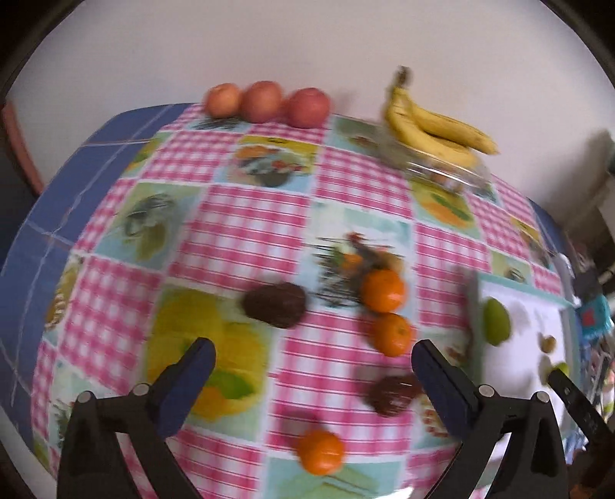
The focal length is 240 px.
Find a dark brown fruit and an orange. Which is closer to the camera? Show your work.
Dark brown fruit: at (278, 305), depth ≈ 17.2 cm
Orange: at (319, 447), depth ≈ 12.7 cm
Comparison: 12.7 < 17.2
Closer: orange
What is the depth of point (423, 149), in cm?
25.8
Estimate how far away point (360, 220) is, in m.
0.253
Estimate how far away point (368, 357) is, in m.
0.189
